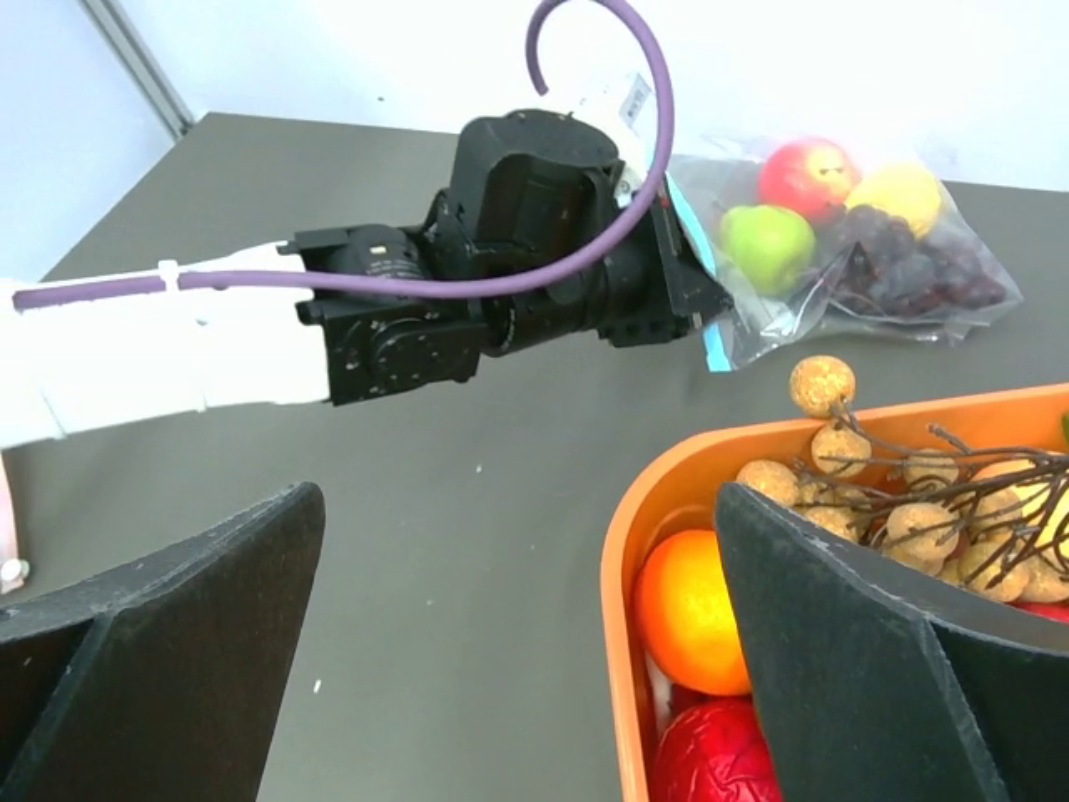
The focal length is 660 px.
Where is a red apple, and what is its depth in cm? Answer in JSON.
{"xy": [810, 174], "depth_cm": 52.9}
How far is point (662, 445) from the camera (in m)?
0.493
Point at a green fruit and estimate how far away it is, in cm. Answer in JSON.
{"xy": [770, 241], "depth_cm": 50.4}
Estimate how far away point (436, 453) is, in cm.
51.9
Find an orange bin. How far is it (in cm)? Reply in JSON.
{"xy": [665, 502], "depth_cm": 30.6}
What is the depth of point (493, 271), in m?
0.311
